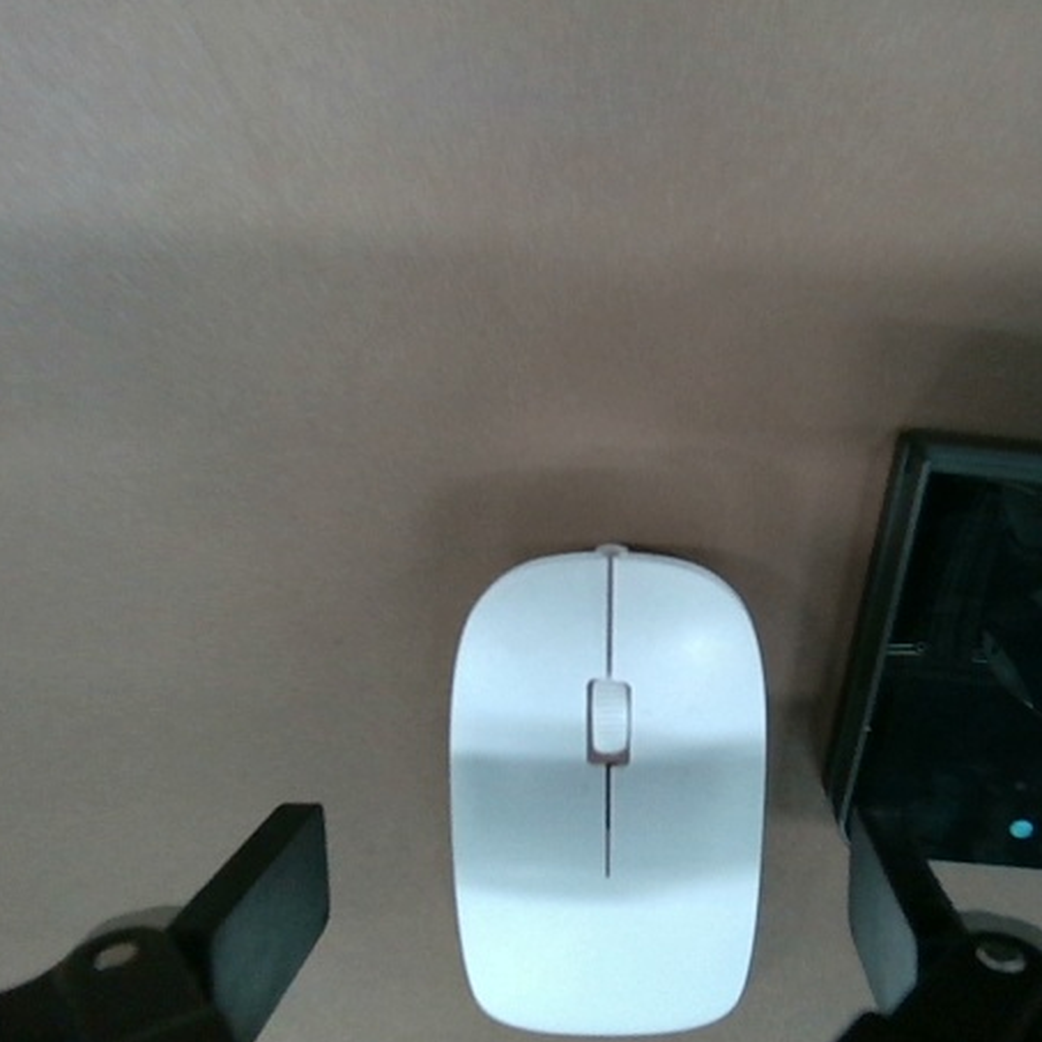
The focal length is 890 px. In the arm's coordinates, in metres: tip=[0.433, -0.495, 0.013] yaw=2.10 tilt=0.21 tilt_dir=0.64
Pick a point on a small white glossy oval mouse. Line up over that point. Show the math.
Small white glossy oval mouse: at (610, 815)
Going straight down, the gripper lands at: (588, 857)
Gap right in the image ~ 0.005 m
Gap up in the image ~ 0.012 m
Image right, in the arm's axes = (cos(yaw), sin(yaw)) = (cos(2.10), sin(2.10)) = (-0.505, 0.863)
Image up, in the arm's axes = (-sin(yaw), cos(yaw)) = (-0.863, -0.505)
Move = gap right * image right + gap up * image up = 0.005 * (-0.505, 0.863) + 0.012 * (-0.863, -0.505) = (-0.013, -0.002) m
New position = tip + move = (0.433, -0.495) + (-0.013, -0.002) = (0.420, -0.497) m
Length of the move = sqrt((-0.013)**2 + (-0.002)**2) = 0.013 m
Already lined up (within 0.02 m)? 0.013 < 0.02, so yes
